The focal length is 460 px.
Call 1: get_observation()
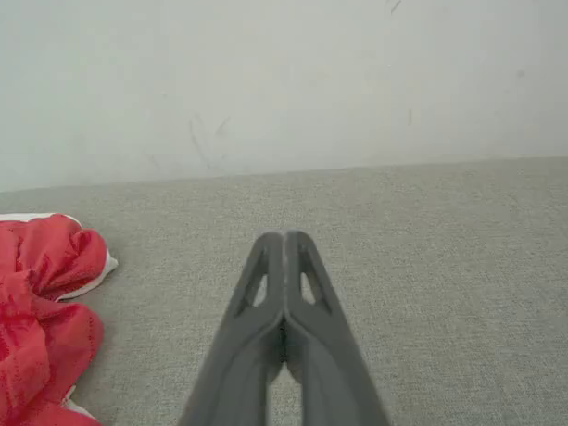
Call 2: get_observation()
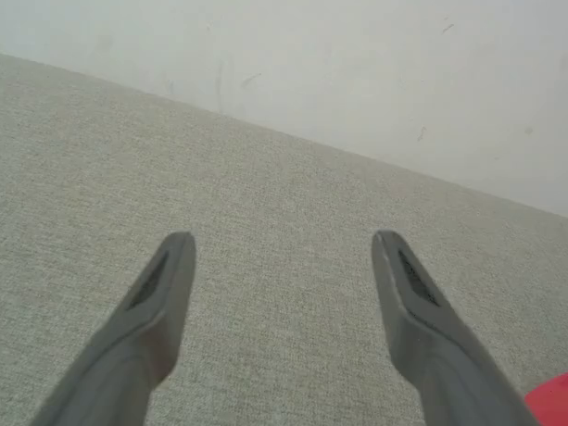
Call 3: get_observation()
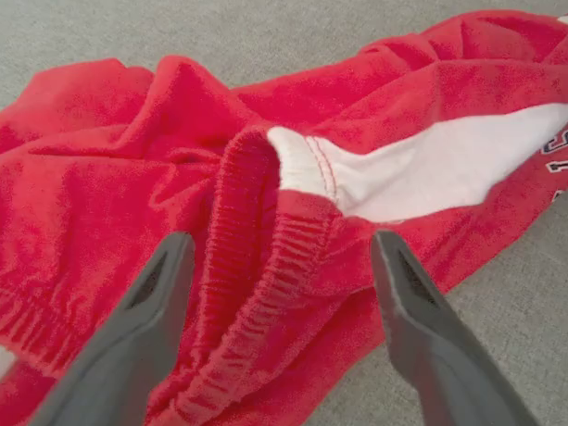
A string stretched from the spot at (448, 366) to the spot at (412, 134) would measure 0.106 meters.
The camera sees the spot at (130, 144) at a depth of 0.154 meters.
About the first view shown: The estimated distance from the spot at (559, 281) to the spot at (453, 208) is 0.099 meters.
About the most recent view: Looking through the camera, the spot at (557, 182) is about 0.184 meters away.
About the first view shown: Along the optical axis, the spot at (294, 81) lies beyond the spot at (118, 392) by 0.268 meters.
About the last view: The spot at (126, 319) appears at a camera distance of 0.081 meters.
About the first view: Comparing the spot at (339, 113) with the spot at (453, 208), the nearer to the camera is the spot at (453, 208).
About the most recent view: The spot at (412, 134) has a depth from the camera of 0.162 meters.
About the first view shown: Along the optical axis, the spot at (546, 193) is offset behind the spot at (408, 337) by 0.120 meters.
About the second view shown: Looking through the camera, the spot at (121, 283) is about 0.221 meters away.
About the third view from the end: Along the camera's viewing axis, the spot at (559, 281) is 0.286 meters out.
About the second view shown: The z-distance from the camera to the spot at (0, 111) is 0.319 meters.
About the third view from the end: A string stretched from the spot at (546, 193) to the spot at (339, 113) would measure 0.244 meters.
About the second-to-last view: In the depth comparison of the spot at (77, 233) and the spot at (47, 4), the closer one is the spot at (77, 233).
